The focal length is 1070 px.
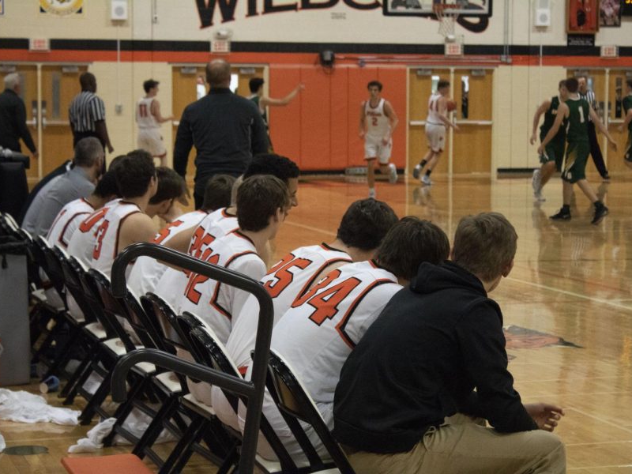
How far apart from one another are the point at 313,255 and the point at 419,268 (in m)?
0.77

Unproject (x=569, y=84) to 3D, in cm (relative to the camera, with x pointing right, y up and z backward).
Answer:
(365, 220, -1545)

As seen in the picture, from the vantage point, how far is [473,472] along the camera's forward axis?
3387mm

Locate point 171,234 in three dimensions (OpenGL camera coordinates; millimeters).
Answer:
(-767, 15, -5717)

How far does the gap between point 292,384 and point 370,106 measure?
56.6ft

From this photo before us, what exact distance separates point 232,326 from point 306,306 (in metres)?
0.95

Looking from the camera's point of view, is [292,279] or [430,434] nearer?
[430,434]

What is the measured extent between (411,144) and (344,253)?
21139 millimetres

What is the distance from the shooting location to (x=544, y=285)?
9.63 metres

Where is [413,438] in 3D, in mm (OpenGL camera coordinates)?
(300, -619, -3302)

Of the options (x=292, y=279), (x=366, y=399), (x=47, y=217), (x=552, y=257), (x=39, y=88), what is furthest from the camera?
(x=39, y=88)

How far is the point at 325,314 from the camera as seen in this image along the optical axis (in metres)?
3.57

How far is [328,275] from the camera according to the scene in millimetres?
3851

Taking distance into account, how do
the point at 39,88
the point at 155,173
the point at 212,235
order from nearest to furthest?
the point at 212,235
the point at 155,173
the point at 39,88

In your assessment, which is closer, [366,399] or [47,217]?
[366,399]

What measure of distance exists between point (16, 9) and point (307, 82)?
21.0ft

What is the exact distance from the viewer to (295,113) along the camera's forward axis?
2420 cm

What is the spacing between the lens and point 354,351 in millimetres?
3416

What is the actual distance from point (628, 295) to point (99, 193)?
15.2 ft

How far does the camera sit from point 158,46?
75.4 feet

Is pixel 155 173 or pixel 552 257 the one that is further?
pixel 552 257

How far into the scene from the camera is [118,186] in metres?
6.47

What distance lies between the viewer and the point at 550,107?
1671cm
